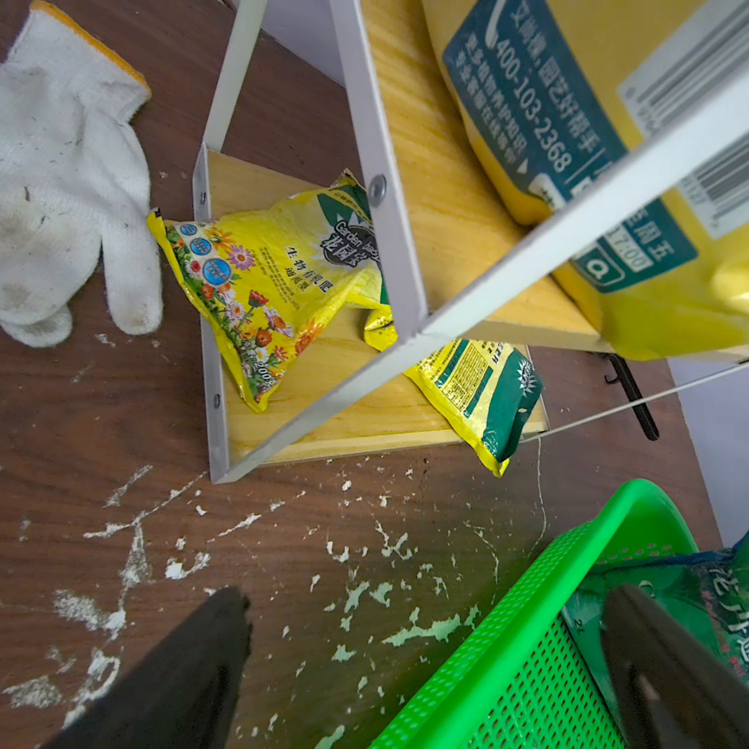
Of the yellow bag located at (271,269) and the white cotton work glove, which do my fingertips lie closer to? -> closer: the yellow bag
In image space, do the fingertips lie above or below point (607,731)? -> above
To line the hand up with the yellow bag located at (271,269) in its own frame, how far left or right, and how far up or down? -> 8.6 cm left and 2.6 cm up
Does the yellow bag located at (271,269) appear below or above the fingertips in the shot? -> above
